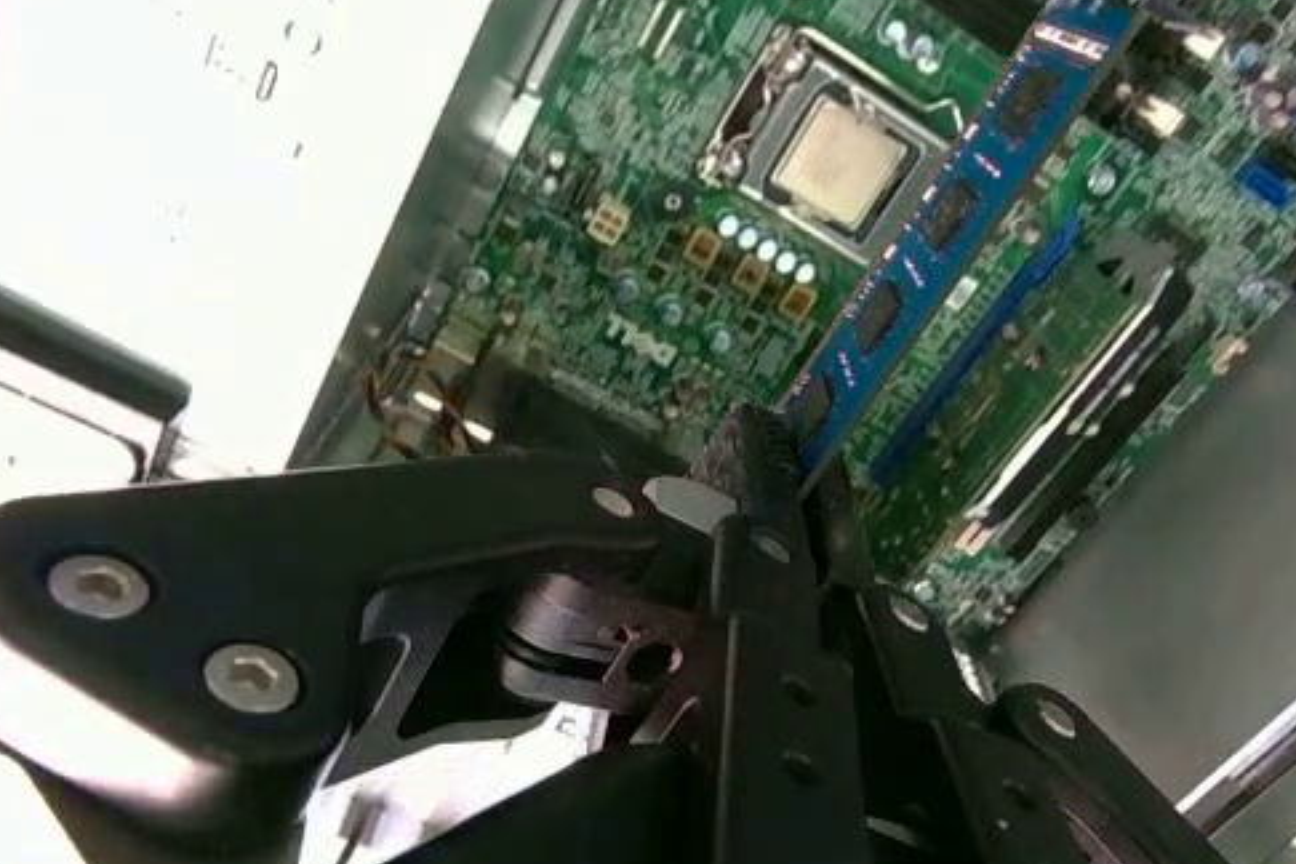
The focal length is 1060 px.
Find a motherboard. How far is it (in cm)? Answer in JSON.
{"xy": [772, 94], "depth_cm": 31.8}
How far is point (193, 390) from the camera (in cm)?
22.1
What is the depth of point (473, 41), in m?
0.190
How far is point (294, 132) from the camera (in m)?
0.195
